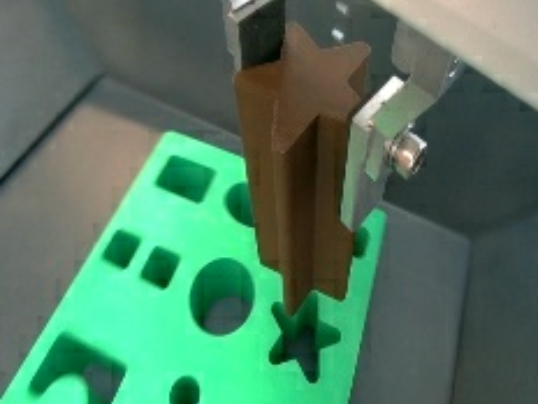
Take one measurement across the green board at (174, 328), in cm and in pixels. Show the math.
Actual size ≈ 22.7 cm
Edge pixels: (70, 288), (347, 396)
Apparent size = √((347 - 70)² + (396 - 288)²) = 297 px
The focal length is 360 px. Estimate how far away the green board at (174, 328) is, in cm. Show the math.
Depth = focal length · actual size / apparent size = 360 · 22.7 / 297 = 27.5 cm
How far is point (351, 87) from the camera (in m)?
0.130
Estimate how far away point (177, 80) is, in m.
0.447
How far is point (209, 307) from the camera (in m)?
0.336
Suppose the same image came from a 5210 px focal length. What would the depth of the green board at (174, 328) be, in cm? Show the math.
Depth = focal length · actual size / apparent size = 5210 · 22.7 / 297 = 398.2 cm
